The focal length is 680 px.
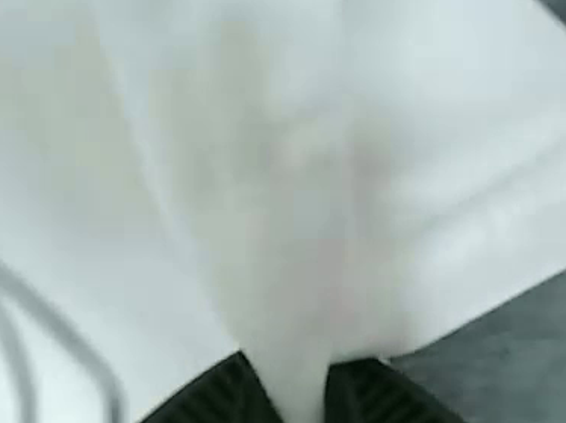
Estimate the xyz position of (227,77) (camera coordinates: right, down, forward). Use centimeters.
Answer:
(-1.1, -2.8, 14.7)

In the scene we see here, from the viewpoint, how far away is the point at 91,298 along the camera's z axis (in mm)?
162

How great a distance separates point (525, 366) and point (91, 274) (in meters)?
0.101

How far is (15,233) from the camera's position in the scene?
0.524 feet

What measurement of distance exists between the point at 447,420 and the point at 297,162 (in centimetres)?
6.3

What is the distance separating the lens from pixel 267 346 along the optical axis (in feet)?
0.509

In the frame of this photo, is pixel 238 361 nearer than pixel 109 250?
Yes

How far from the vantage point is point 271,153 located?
149 millimetres

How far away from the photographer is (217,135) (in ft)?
0.491

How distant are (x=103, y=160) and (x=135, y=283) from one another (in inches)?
1.13

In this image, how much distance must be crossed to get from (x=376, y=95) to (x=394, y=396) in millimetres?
62

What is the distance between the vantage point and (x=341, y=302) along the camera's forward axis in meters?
0.152

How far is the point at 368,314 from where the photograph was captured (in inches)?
5.97

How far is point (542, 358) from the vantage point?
0.147 m

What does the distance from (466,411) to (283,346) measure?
0.147 feet

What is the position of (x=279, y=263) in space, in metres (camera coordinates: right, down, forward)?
(-0.001, 0.012, 0.154)

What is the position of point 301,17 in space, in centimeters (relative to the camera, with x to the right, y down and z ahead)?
(0.4, -4.0, 14.1)

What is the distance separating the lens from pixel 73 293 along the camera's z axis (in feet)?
0.530

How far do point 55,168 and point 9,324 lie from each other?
0.129ft
